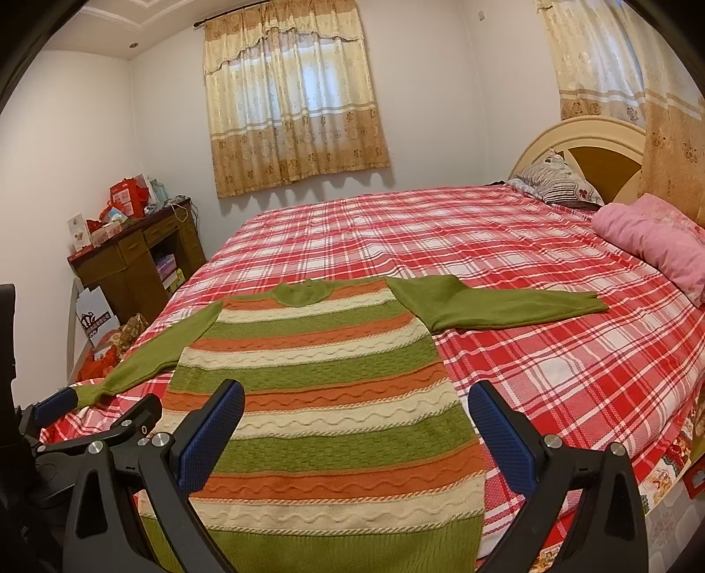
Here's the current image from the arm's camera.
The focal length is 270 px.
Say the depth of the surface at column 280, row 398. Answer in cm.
31.6

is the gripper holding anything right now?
no, nothing's between its fingers

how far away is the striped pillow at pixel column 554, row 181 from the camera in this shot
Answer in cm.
99.8

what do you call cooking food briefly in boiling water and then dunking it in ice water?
blanching

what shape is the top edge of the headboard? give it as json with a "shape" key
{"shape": "curved arch"}

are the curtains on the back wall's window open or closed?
they're drawn closed over the window.

